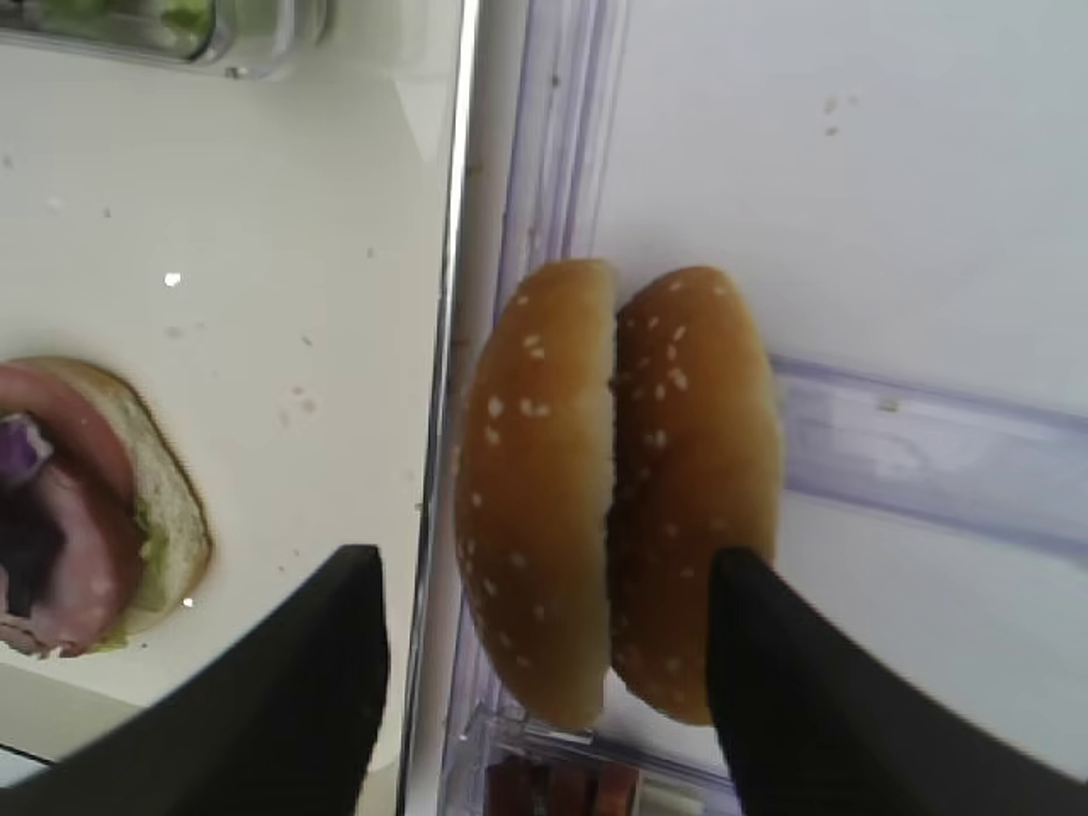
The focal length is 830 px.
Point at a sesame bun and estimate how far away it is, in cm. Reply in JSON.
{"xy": [534, 471], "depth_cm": 12.3}
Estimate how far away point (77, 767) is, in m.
0.067
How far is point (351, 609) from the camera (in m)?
0.099
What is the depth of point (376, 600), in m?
0.111
